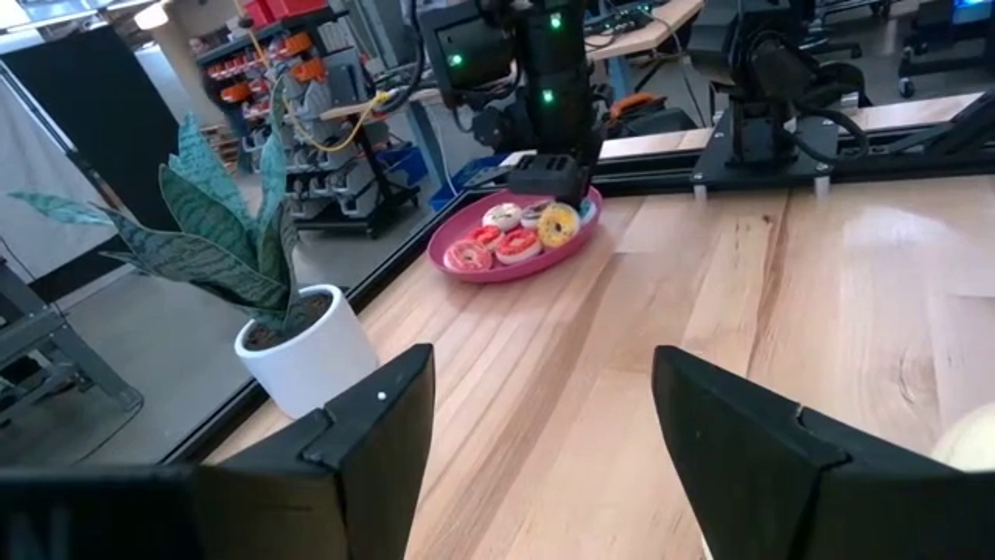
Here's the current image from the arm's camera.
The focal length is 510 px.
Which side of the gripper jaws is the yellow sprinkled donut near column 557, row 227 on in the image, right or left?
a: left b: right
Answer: b
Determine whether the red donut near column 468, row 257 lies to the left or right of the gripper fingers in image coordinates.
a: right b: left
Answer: b
